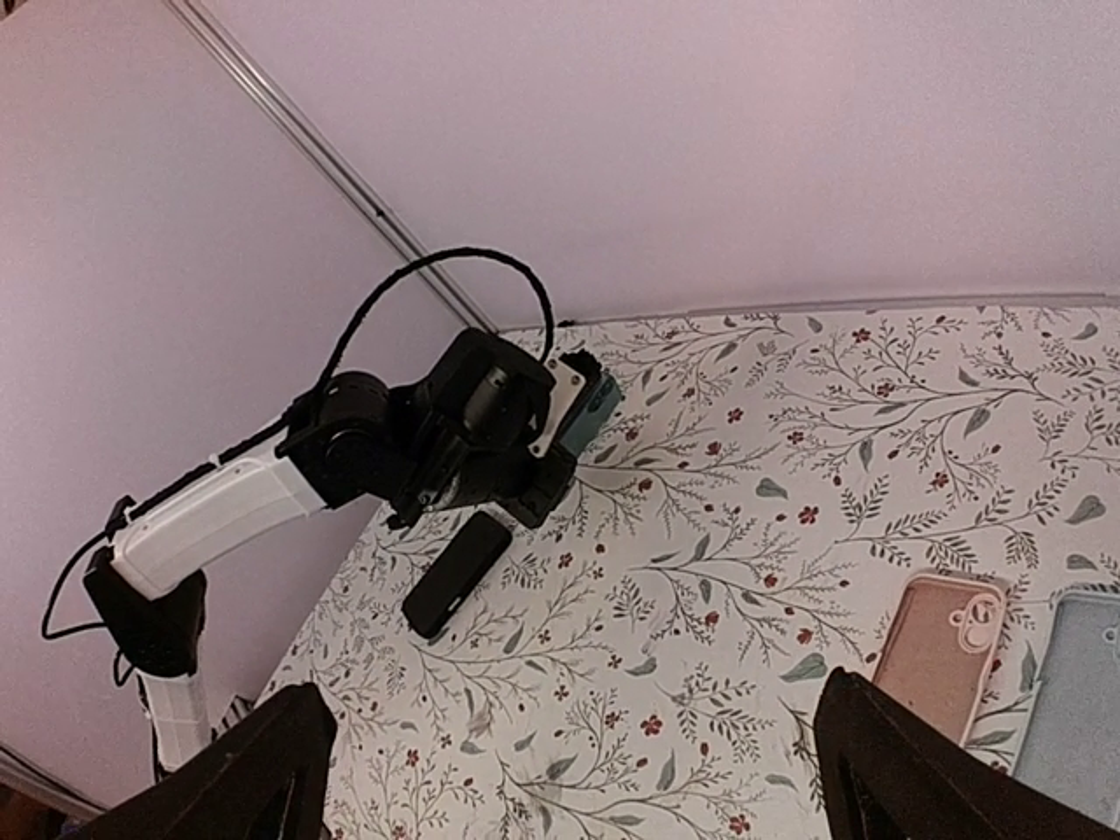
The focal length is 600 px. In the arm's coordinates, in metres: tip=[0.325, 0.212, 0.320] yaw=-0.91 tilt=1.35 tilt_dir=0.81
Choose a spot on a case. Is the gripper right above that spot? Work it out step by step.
Case: pixel (942, 637)
Where the gripper would land: (864, 836)
Offset right in the image ≈ 0.081 m
Offset up in the image ≈ 0.106 m
Image right, in the arm's axes = (cos(yaw), sin(yaw)) = (cos(-0.91), sin(-0.91)) = (0.614, -0.790)
Image up, in the arm's axes = (-sin(yaw), cos(yaw)) = (0.790, 0.614)
Move = offset right × image right + offset up × image up = 0.081 × (0.614, -0.790) + 0.106 × (0.790, 0.614) = (0.133, 0.001) m
Target = tip + move = (0.325, 0.212) + (0.133, 0.001) = (0.458, 0.213) m
Distance to move = √(0.133² + 0.001²) = 0.133 m
Lined up (within 0.02 m)? 0.133 ≥ 0.02, so no
